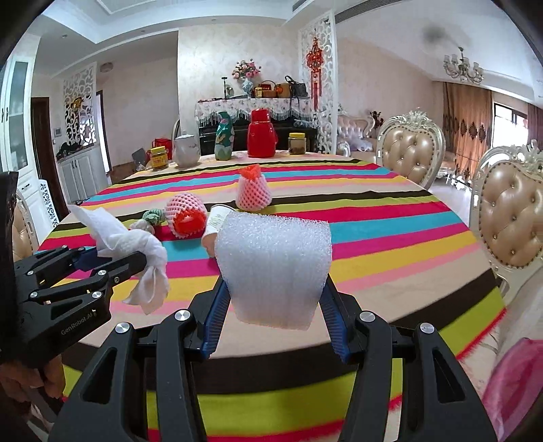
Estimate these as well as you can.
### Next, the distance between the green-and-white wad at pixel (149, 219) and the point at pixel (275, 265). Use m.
0.356m.

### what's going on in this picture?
a black gripper is reaching over a dining table with a colourful striped cloth, with a white roll close to its jaws and various items further back.

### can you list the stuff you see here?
there's a striped tablecloth on a table, a white roll, a crumpled white bag, a red flask, a green patterned flask, some jars and tufted chairs.

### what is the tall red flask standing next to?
a green patterned flask

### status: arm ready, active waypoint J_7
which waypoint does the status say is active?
the active waypoint is J_7.

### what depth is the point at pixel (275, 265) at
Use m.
0.092m.

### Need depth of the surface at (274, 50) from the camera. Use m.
2.299m.

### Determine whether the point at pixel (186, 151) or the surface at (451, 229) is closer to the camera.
The surface at (451, 229).

